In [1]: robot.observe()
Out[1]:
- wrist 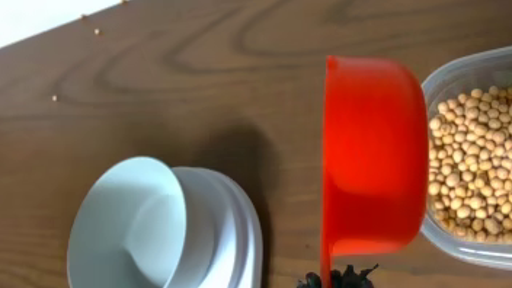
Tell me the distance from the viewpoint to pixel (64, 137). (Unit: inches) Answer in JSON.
{"answer_in": 23.3}

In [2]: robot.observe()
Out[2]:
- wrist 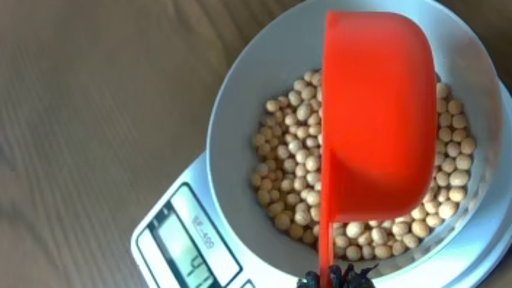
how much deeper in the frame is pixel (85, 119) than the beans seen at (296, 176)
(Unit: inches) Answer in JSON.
{"answer_in": 6.5}

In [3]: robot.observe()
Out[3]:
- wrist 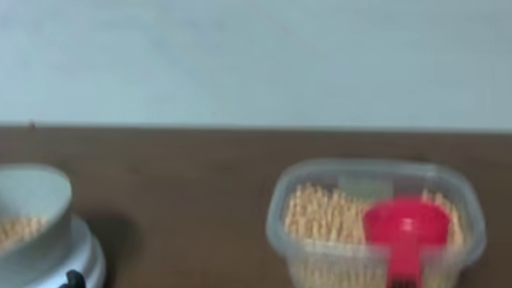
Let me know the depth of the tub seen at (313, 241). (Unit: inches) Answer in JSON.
{"answer_in": 12.5}

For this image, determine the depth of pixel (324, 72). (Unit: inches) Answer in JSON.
{"answer_in": 23.3}

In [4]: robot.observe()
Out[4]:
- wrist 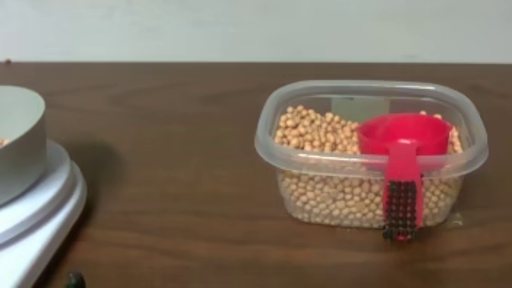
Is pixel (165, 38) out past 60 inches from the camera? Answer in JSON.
{"answer": false}

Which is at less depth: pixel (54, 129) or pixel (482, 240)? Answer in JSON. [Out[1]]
{"answer": "pixel (482, 240)"}

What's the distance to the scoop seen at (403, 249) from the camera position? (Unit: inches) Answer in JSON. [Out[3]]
{"answer_in": 12.0}

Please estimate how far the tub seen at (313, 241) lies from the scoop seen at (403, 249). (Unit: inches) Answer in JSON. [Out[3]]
{"answer_in": 2.4}

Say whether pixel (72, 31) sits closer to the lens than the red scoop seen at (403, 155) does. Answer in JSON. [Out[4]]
{"answer": false}

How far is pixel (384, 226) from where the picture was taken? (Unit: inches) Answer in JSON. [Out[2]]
{"answer_in": 7.6}

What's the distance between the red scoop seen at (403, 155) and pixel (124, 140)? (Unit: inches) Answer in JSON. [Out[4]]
{"answer_in": 11.3}

